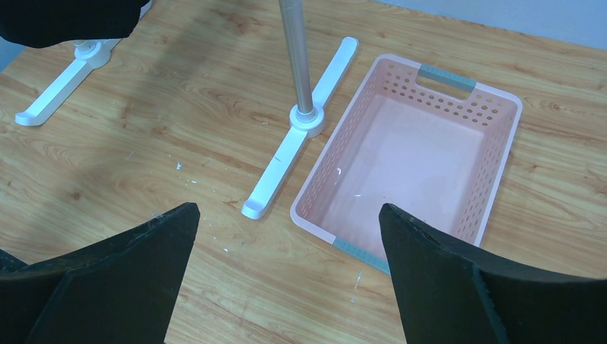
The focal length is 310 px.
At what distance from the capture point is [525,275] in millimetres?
64

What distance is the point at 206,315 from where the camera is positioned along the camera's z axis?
407 mm

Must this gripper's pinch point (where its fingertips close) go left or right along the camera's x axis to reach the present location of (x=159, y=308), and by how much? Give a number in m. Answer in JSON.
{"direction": "left", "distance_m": 0.045}

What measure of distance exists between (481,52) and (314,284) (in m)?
0.498

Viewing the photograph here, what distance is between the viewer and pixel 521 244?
1.350 feet

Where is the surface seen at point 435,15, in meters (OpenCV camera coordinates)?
(0.265, -0.304, 0.598)

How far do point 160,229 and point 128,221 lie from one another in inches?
16.72

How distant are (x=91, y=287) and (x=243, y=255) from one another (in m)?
0.375

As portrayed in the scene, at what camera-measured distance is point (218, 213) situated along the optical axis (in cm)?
46.6

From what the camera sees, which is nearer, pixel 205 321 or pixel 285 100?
pixel 205 321

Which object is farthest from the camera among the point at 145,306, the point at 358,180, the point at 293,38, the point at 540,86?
the point at 540,86

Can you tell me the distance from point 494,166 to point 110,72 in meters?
0.688

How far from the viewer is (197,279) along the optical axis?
428 mm

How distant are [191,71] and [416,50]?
1.402 feet

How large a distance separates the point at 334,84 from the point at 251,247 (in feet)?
0.981

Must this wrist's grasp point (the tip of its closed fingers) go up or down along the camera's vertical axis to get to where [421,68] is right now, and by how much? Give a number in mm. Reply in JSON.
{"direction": "up", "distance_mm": 168}

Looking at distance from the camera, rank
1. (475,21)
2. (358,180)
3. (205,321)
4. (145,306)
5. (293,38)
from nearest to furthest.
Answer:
(145,306) → (293,38) → (205,321) → (358,180) → (475,21)

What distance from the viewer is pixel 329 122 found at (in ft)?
1.686

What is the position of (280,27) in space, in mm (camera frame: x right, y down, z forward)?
(-41, -289, 620)

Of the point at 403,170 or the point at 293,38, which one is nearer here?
the point at 293,38

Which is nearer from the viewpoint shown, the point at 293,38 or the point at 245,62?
the point at 293,38

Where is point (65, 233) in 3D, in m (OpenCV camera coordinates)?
(-0.365, 0.098, 0.472)

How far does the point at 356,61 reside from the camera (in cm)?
56.5

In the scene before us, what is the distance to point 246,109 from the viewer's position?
0.541 metres

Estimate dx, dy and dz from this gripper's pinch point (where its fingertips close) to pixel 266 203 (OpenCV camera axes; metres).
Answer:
(-0.043, 0.029, 0.297)

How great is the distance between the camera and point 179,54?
61.0 cm

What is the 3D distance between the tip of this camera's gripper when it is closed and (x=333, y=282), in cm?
29.7
